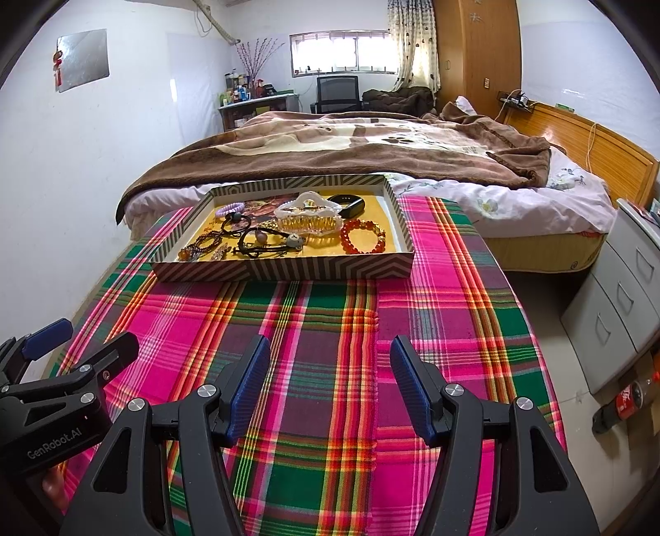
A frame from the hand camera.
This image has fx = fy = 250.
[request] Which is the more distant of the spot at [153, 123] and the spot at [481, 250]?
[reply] The spot at [153, 123].
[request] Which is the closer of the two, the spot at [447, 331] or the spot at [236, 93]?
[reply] The spot at [447, 331].
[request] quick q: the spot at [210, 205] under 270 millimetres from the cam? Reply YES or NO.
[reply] NO.
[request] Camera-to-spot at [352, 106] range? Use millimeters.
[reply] 2140 millimetres.
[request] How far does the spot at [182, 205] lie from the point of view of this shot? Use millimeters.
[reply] 636 millimetres.
